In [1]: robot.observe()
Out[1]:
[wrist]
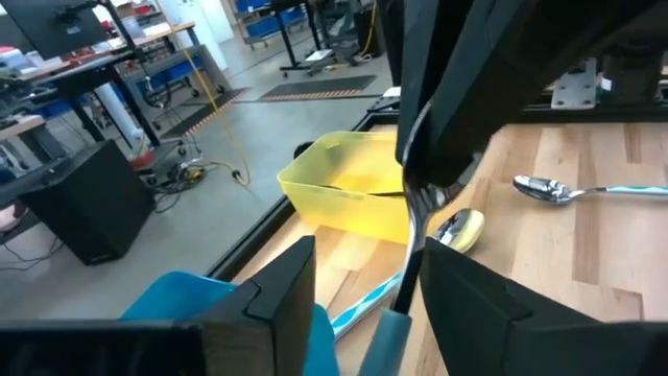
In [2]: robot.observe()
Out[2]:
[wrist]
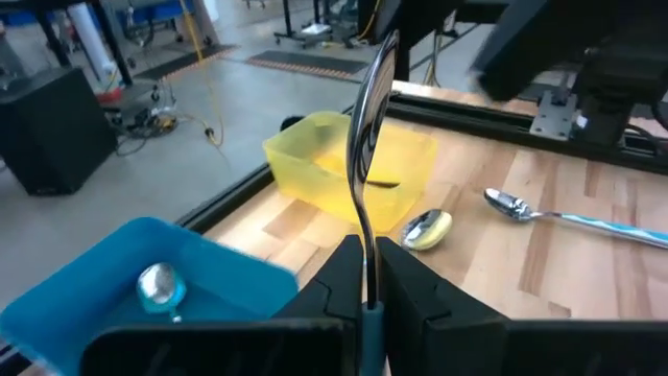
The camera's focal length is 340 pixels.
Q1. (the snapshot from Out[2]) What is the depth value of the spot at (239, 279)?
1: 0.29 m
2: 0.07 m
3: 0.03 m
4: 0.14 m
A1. 1

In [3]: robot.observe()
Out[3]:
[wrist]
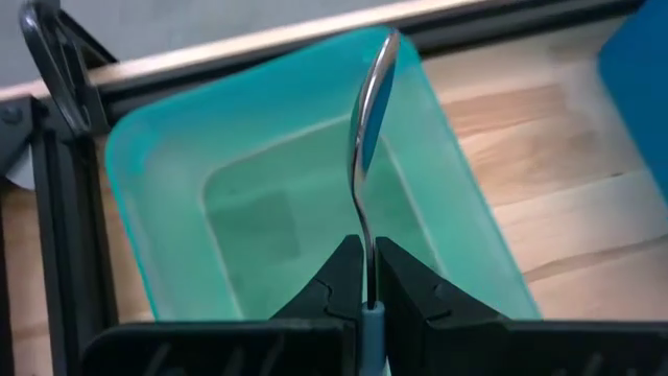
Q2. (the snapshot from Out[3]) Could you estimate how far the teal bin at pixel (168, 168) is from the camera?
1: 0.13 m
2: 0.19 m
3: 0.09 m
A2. 2

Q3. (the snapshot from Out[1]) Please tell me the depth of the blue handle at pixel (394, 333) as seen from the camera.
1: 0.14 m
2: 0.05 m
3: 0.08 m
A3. 3

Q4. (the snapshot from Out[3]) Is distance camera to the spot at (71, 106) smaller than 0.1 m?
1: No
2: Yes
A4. 1

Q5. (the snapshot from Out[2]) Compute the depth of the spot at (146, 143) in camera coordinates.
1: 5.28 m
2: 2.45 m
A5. 2

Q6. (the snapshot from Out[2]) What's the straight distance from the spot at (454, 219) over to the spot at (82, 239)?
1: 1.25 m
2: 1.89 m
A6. 2

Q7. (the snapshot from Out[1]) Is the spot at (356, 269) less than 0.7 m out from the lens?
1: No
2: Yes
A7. 2

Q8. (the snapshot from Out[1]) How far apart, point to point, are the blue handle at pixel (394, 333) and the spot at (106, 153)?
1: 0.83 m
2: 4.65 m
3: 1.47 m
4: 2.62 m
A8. 4

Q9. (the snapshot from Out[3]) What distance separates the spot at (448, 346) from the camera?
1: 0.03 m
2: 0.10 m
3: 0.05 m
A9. 3

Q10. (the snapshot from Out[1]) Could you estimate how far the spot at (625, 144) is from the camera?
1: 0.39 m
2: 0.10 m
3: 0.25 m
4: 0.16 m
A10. 1

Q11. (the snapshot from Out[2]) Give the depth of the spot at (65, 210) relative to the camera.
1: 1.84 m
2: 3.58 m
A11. 1

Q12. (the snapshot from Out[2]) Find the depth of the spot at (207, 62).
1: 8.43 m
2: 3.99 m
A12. 2

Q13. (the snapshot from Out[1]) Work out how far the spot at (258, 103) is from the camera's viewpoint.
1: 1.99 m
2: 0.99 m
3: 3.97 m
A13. 3

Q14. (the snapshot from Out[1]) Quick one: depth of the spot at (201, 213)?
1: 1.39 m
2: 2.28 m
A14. 2

